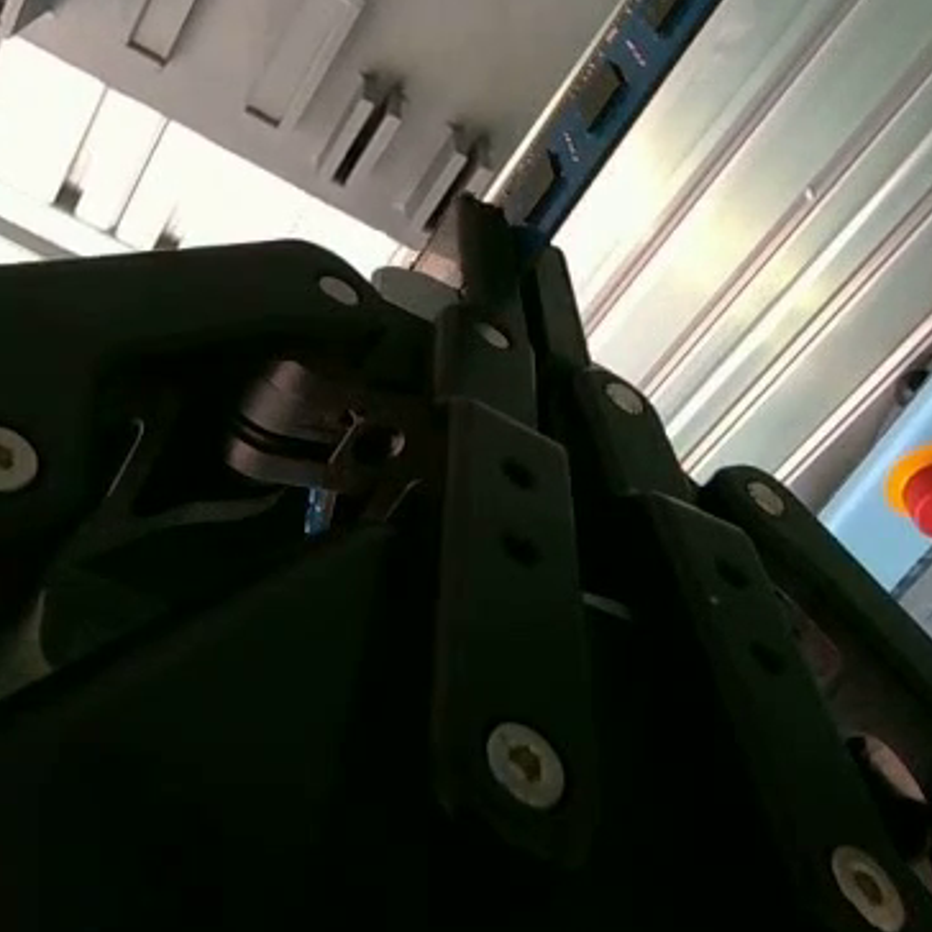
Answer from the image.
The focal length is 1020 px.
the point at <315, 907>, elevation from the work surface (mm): 319
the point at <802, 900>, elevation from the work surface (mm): 315
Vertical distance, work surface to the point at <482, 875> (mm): 314
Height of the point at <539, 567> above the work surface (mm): 287
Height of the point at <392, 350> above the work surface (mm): 247
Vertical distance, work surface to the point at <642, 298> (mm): 0
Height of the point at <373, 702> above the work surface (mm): 303
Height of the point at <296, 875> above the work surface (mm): 317
